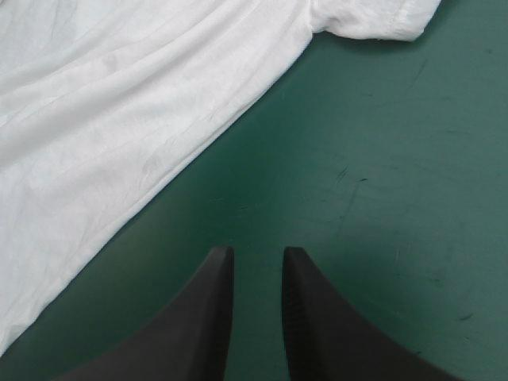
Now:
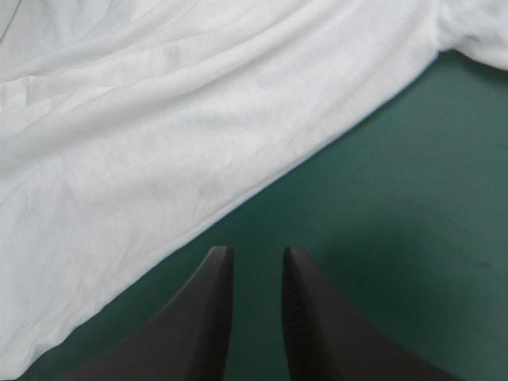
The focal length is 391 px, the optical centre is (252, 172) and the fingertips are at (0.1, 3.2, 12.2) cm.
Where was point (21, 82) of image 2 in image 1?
out of view
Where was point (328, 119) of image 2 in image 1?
[239, 94]
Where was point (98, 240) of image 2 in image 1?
[59, 227]
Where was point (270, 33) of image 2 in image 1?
[189, 34]
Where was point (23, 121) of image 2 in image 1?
out of view
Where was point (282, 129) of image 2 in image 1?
[206, 109]
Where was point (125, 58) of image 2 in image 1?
[69, 71]
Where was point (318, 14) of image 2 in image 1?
[225, 16]
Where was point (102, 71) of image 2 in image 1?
[51, 83]
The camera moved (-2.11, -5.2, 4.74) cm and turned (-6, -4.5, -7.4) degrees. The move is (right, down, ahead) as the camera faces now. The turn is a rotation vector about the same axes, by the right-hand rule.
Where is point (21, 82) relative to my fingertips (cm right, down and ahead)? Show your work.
Same point in image 1: out of view, so can't triangulate
Depth by eye ≈ 28.6 cm
Right of the camera ≈ -16.7 cm
Down from the camera ≈ -6.5 cm
From the fingertips = (right, down, depth) - fingertips = (-16.7, -6.5, 28.6) - (0.1, 3.2, 12.2) = (-16.8, -9.7, 16.4) cm
Between the fingers? no
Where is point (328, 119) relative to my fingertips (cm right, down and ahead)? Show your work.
Same point in image 1: (239, 94)
Lens distortion: small
Without the rotation = (239, 94) rotated by (6, 4.5, 7.4) degrees = (283, 51)
Parallax in y = 51 - 119 = -68 px
Pixels from centre = 51 - 172 = -121 px
Depth = (focal length × move down - pixels from centre × move ahead) / parallax = (391 × (-5.2) - (-121) × 4.74) / (-68) = (-2033.2 - (-573.54)) / (-68) = -1459.66 / (-68) = 21.5 cm
Right of the camera = (x - centre x) × depth / focal length = (328 - 252) × 21.5 / 391 = 4.2 cm
Down from the camera = (y - centre y) × depth / focal length = (119 - 172) × 21.5 / 391 = -2.9 cm
From the fingertips = (right, down, depth) - fingertips = (4.2, -2.9, 21.5) - (0.1, 3.2, 12.2) = (4.1, -6.1, 9.3) cm
Between the fingers? no
